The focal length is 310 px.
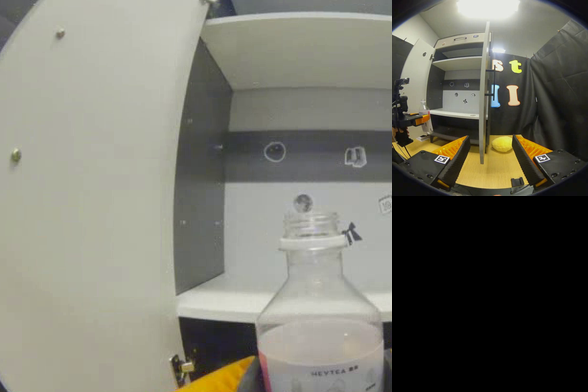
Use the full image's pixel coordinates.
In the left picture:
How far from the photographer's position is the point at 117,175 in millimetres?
274

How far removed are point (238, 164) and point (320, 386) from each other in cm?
57.5

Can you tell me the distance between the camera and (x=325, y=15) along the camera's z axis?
0.361 metres

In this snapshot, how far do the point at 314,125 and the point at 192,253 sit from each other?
391mm

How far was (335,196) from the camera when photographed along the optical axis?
1.854 ft

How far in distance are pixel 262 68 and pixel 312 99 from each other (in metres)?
0.142

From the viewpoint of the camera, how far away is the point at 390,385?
8.9 cm

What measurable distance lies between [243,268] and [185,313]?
28.3cm

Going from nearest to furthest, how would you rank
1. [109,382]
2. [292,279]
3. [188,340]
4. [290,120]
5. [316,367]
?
[316,367] < [292,279] < [109,382] < [188,340] < [290,120]

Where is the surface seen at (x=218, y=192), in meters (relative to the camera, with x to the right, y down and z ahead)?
(0.043, -0.006, 0.597)

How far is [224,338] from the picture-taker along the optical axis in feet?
1.695

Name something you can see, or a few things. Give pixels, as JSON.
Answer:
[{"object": "clear bottle", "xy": [322, 352]}]

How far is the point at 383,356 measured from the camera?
0.105 metres

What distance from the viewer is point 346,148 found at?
0.565 meters

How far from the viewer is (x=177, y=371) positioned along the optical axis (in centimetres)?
32.5

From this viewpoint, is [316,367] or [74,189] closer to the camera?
[316,367]

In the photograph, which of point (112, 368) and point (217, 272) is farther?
point (217, 272)

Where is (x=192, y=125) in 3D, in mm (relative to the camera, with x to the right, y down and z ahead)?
(-10, -120, 458)
